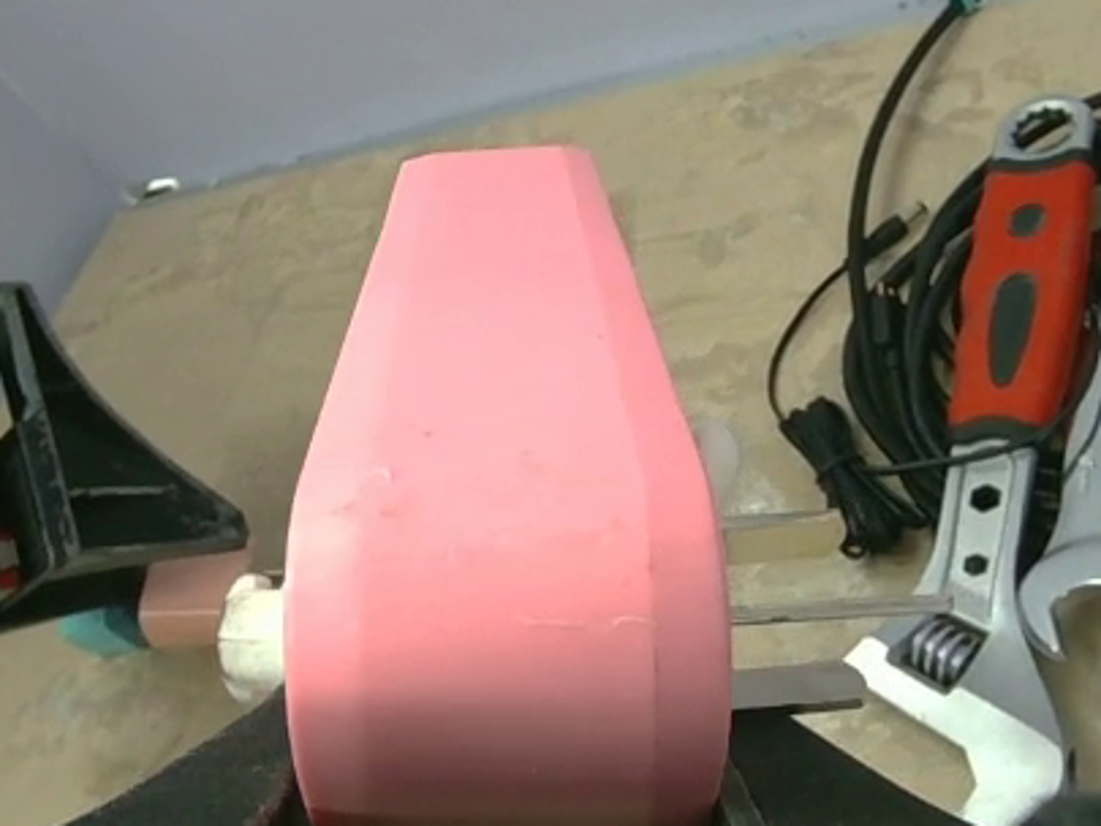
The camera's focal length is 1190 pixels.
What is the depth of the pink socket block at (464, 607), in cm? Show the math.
Physical span ≈ 3.0 cm
Opposite edges: (286, 607), (724, 607)
Apparent span = 724 - 286 = 438 px
Distance from the camera = focal length × physical span / apparent span = 1190 × 3.0 / 438 = 8.2 cm
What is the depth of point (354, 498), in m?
0.083
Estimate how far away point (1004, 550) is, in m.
0.325
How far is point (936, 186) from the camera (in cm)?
43.8
